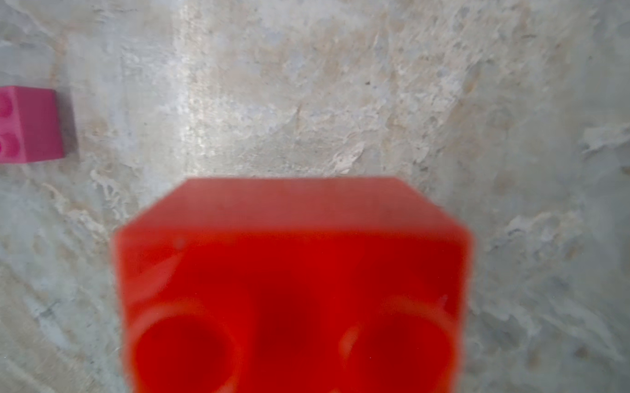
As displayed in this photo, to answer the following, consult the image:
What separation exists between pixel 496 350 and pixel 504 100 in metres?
0.10

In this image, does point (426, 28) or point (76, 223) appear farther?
point (76, 223)

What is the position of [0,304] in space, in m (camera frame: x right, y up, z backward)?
(-0.183, -0.058, -0.174)

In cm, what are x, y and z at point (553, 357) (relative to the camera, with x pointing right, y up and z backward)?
(9.6, -6.0, -13.4)

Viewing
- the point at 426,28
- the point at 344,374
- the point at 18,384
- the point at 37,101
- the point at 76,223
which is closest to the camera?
the point at 344,374

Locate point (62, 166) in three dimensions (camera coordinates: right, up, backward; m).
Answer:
(-0.127, 0.014, -0.149)

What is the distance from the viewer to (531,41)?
11.0 centimetres

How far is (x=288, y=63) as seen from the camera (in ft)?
0.40

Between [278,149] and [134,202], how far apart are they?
77 millimetres

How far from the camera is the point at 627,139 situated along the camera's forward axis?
113 millimetres

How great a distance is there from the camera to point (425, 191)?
0.414 ft

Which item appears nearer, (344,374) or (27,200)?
(344,374)

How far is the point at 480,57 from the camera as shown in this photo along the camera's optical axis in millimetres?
113

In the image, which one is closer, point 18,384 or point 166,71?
point 166,71

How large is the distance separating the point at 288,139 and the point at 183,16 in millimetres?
66

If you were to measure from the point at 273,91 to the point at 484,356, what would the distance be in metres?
0.14

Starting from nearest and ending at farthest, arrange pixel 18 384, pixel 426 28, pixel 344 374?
pixel 344 374 → pixel 426 28 → pixel 18 384

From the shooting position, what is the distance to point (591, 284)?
12.5 centimetres

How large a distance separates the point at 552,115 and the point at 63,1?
0.21m

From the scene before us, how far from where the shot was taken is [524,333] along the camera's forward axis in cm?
13.3

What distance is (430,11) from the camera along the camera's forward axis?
0.367 ft

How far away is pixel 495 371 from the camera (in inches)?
5.47

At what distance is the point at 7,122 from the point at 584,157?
232 mm
